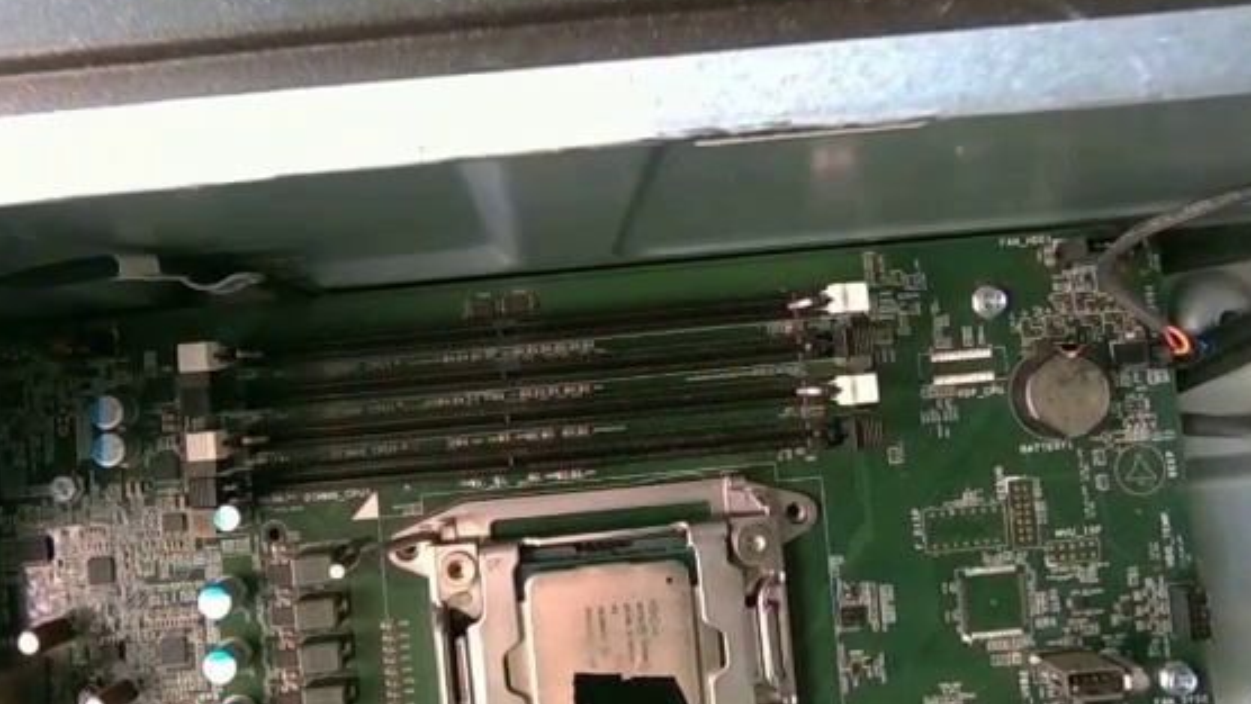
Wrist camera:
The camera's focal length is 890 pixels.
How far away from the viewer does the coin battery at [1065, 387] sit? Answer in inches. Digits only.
8.3
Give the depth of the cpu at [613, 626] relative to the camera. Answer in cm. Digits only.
20.5
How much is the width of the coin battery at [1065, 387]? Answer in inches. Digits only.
0.9
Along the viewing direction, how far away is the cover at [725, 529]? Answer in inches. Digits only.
8.2
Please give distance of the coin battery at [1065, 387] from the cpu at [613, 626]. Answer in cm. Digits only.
12.1
